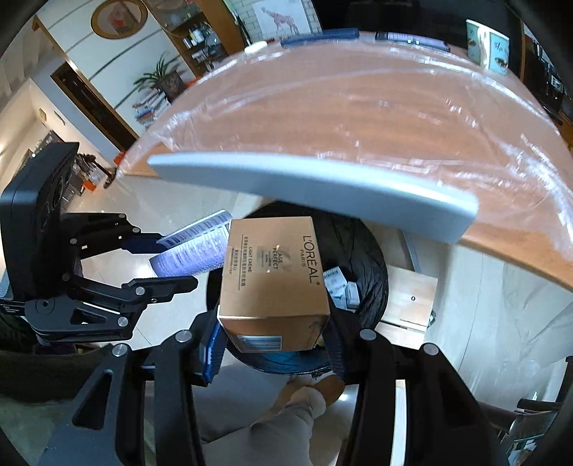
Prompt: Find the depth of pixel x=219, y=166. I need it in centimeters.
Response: 15.7 cm

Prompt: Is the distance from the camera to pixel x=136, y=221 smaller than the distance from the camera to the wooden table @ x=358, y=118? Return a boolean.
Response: false

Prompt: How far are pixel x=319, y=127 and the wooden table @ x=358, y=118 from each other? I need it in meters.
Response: 0.034 m

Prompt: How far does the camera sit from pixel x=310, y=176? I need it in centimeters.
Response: 12.2 cm

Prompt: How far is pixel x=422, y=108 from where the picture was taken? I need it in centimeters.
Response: 13.5 cm

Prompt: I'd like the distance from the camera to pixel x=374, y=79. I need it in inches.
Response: 6.9 in

